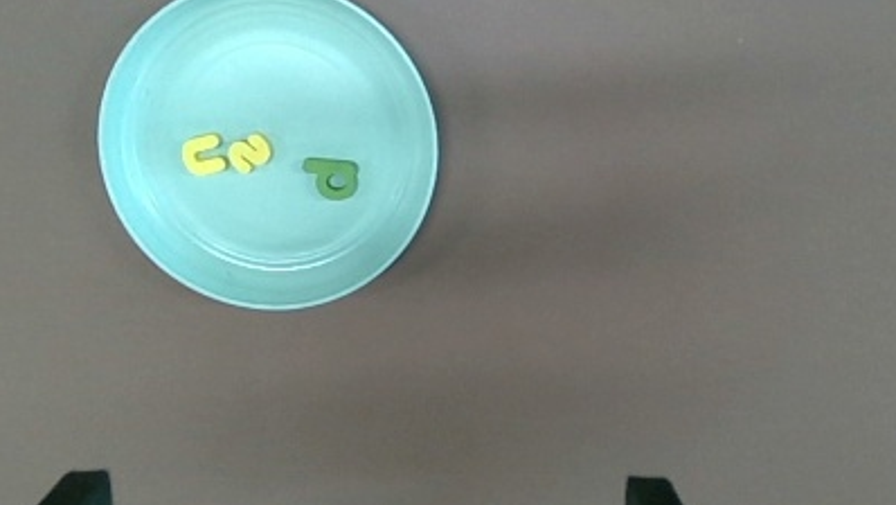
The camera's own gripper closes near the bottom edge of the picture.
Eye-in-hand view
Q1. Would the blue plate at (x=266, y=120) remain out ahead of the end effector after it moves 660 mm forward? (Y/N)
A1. N

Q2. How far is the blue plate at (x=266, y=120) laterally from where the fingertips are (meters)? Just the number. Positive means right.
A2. -0.088

